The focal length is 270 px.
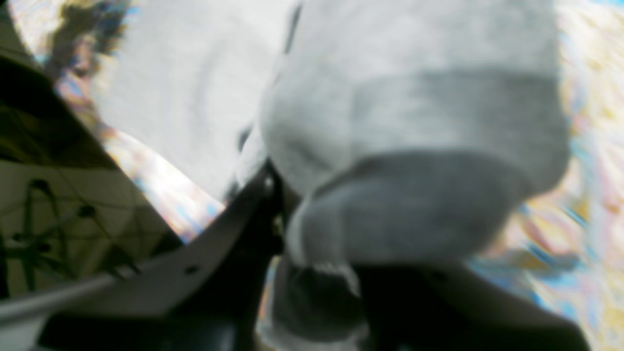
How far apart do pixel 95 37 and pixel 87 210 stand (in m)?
1.510

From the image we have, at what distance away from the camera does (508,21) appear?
0.191 metres

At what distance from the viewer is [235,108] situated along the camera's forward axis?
0.255 m

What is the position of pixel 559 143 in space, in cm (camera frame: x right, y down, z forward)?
(16.3, -2.2, 17.4)

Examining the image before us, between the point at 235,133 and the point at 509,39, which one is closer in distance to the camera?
the point at 509,39

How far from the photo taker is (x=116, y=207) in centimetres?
136.6

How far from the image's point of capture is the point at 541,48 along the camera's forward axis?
0.183 metres

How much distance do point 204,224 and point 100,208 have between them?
1521mm

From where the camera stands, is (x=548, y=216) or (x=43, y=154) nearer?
(x=548, y=216)

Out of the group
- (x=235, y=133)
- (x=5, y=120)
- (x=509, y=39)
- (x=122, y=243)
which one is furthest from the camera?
(x=122, y=243)

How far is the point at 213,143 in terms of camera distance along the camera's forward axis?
0.260 m

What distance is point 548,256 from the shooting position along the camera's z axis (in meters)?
0.188

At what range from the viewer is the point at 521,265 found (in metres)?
0.192

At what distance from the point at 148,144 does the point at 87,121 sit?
10.0 cm

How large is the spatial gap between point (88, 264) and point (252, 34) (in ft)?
5.681

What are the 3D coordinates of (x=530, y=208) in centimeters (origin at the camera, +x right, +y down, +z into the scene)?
(15.8, 2.3, 19.2)

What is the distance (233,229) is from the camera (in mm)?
72
